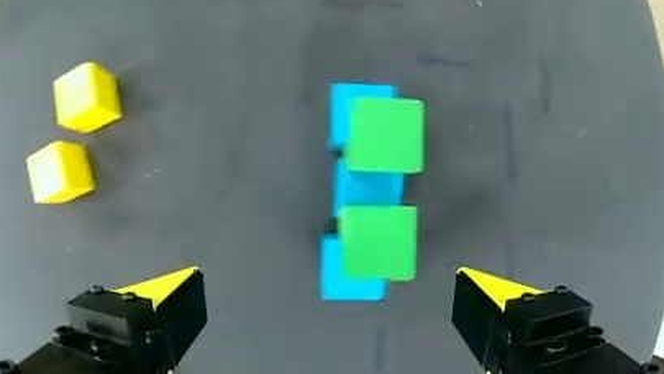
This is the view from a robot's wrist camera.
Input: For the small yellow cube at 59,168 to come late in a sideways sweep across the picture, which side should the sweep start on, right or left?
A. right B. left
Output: A
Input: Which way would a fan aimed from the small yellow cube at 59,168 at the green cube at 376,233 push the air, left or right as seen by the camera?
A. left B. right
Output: B
